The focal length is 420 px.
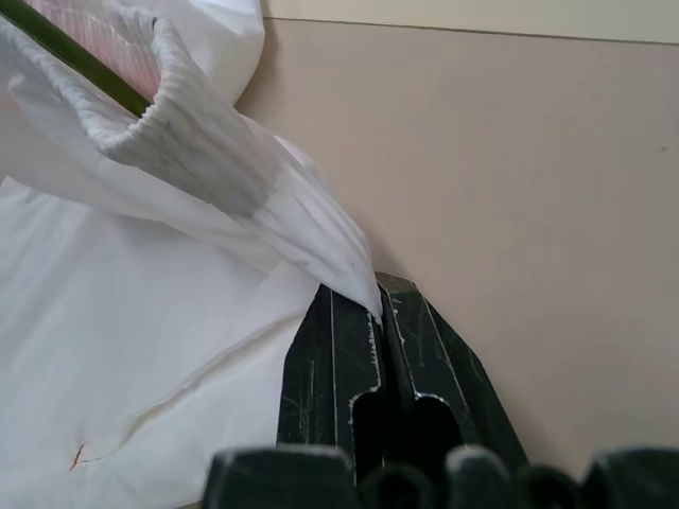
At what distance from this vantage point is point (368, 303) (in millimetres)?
70

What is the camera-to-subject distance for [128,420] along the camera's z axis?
0.481 feet

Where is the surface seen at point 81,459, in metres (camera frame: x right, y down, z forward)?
(-0.090, 0.075, 0.147)

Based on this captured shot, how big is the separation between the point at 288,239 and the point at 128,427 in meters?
0.113

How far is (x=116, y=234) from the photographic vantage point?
8.54 inches

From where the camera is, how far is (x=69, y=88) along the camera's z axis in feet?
0.233

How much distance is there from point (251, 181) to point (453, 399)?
0.157 ft

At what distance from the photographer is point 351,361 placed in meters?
0.061

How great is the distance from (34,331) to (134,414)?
3.69 inches

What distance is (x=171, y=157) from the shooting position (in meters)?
0.064

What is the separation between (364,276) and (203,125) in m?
0.035

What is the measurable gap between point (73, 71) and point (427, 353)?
0.256ft

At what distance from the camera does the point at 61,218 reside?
0.242 metres

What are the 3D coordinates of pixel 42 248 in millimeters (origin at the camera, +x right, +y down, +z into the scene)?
(-164, -1, 234)

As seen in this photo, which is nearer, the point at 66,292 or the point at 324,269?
the point at 324,269

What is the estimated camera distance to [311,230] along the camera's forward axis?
76mm

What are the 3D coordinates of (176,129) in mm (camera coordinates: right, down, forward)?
(-23, -18, 61)

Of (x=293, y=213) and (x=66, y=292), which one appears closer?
(x=293, y=213)

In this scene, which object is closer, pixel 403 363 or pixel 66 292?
pixel 403 363

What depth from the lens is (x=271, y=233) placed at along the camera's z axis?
0.257 feet
